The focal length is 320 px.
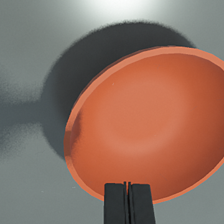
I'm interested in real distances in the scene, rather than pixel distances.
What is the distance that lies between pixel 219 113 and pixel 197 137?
0.021m

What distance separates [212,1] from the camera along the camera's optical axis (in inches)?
6.54

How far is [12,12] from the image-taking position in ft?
0.475

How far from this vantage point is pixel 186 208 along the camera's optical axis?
248 millimetres

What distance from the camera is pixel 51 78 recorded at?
6.54 inches

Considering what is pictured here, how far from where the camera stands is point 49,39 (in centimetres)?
15.5

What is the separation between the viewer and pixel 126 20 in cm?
16.0

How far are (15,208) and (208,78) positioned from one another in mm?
145

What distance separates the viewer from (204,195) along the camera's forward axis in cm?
24.5

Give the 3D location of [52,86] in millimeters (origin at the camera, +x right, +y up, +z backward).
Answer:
(-32, 14, -169)

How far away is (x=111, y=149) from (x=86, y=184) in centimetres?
3.1

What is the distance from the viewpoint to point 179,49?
14.1 centimetres

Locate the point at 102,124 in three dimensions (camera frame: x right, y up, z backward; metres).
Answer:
(-0.006, -0.007, -0.184)

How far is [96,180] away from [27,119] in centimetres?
5.2
